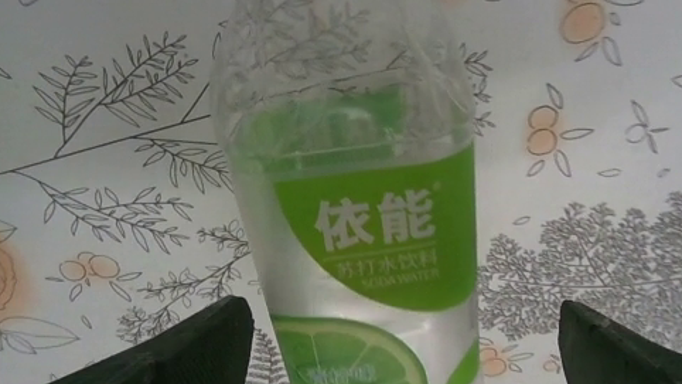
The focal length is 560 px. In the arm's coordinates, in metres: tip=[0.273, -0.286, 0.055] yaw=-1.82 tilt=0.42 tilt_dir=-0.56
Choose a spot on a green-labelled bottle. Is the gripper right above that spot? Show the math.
Green-labelled bottle: at (354, 224)
Going straight down, the gripper lands at: (403, 309)
Gap right in the image ≈ -0.012 m
Gap up in the image ≈ 0.032 m
Image right, in the arm's axes = (cos(yaw), sin(yaw)) = (cos(-1.82), sin(-1.82)) = (-0.247, -0.969)
Image up, in the arm's axes = (-sin(yaw), cos(yaw)) = (0.969, -0.247)
Move = gap right × image right + gap up × image up = -0.012 × (-0.247, -0.969) + 0.032 × (0.969, -0.247) = (0.034, 0.004) m
Target = tip + move = (0.273, -0.286) + (0.034, 0.004) = (0.307, -0.282) m
Length of the move = √(0.034² + 0.004²) = 0.034 m
Lined up (within 0.02 m)? 0.034 ≥ 0.02, so no
